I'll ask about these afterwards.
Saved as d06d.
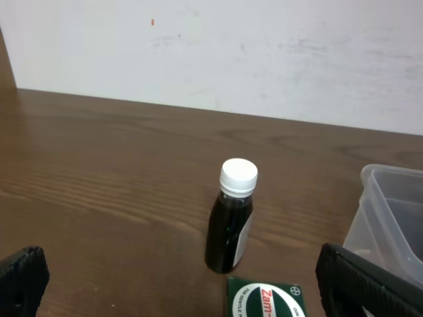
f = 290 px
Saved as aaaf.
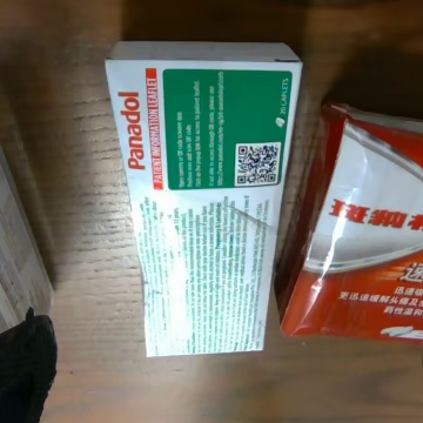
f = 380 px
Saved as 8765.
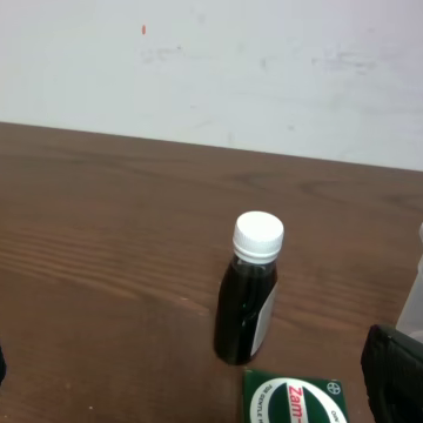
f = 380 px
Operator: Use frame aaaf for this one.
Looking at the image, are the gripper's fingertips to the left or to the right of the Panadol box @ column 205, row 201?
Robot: right
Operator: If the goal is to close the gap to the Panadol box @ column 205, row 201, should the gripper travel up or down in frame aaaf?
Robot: up
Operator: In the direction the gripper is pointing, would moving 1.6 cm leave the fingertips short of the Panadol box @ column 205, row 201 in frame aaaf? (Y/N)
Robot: Y.
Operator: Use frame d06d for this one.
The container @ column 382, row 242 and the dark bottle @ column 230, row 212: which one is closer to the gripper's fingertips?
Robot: dark bottle
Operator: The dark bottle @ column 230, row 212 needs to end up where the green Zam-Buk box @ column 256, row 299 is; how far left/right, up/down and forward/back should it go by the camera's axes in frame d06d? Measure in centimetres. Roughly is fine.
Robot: 2 to the right, 7 down, 2 back
